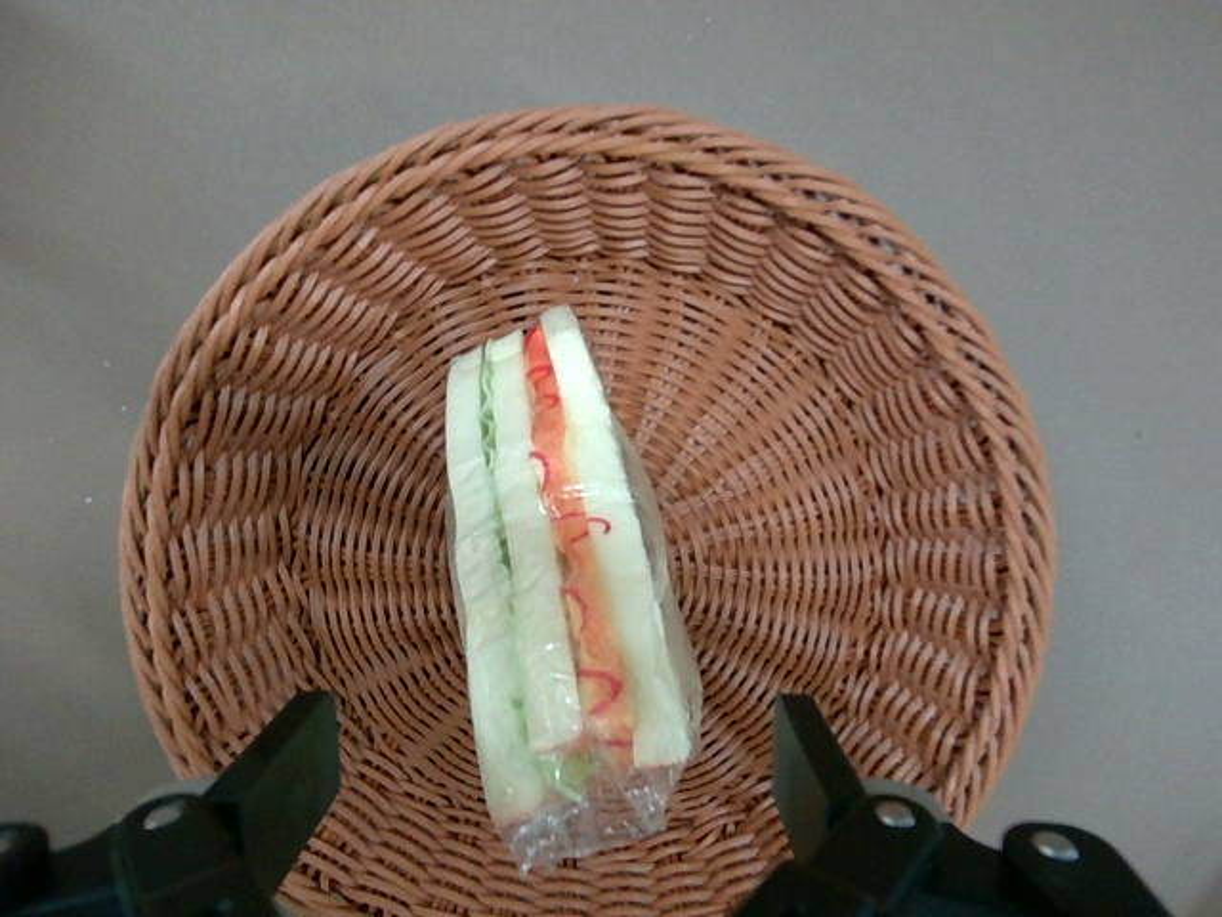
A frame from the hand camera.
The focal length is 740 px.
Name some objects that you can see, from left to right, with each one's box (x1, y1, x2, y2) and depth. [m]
- brown wicker basket: [120, 107, 1054, 915]; 0.269 m
- wrapped sandwich: [447, 308, 701, 867]; 0.169 m

